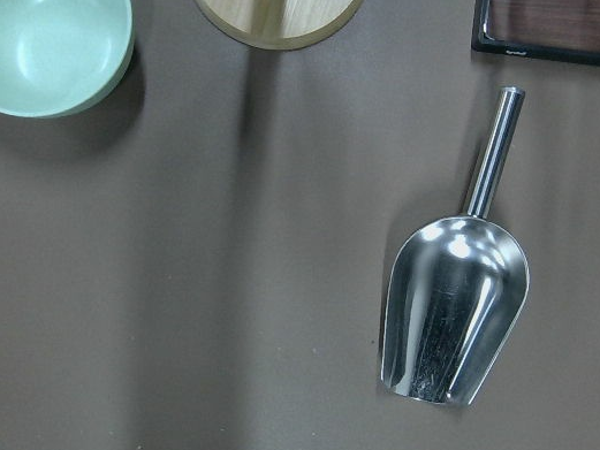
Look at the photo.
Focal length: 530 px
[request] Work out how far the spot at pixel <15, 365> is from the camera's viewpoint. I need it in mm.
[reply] Approximately 412 mm.
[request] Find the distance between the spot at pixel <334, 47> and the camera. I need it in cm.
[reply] The spot at pixel <334, 47> sits about 42.3 cm away.
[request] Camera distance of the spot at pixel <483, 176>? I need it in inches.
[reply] 14.7 in or so.
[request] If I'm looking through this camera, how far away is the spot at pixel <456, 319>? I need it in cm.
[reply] 38.8 cm, roughly.
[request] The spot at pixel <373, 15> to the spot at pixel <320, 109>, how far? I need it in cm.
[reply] I'd say 8.7 cm.
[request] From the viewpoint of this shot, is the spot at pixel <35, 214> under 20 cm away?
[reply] No
